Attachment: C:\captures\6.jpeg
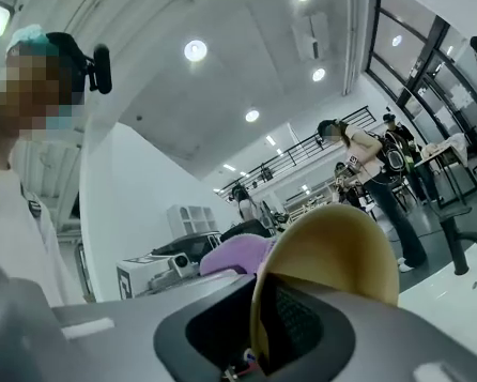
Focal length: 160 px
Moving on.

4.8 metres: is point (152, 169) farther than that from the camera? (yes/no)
No
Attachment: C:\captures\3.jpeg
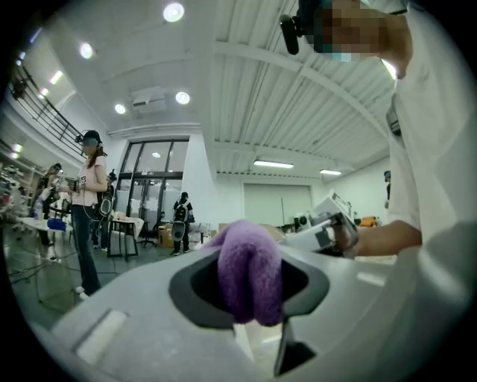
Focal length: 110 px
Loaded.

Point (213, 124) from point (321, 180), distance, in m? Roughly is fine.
6.3
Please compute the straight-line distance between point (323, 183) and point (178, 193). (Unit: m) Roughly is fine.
7.3
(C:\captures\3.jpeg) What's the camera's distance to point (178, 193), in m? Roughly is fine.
4.0
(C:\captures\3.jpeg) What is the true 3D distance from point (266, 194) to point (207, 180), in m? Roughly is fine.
2.6
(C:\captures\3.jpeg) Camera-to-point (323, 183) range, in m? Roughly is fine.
5.7
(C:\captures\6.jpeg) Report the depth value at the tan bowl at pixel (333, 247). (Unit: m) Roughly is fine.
0.1
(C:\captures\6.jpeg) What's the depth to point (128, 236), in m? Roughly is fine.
2.0
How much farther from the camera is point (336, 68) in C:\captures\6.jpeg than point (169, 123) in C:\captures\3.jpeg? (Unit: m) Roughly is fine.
0.7
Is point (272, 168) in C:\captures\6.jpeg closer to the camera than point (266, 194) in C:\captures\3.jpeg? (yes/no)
No
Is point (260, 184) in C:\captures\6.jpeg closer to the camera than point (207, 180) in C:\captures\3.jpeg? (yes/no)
No
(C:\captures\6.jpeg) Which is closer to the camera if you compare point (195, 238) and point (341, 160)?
point (195, 238)
